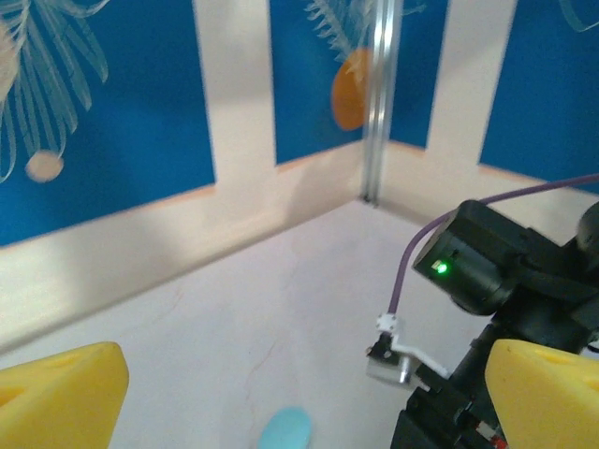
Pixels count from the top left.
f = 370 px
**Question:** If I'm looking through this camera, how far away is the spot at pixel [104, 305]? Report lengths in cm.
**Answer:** 56.3

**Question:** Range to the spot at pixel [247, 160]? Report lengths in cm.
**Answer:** 64.8

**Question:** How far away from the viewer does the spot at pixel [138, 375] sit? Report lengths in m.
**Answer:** 0.437

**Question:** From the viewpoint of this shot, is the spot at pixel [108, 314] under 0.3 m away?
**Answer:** No.

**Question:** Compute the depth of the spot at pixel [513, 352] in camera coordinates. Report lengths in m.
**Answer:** 0.084

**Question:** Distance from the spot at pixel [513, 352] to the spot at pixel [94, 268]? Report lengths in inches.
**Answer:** 22.6

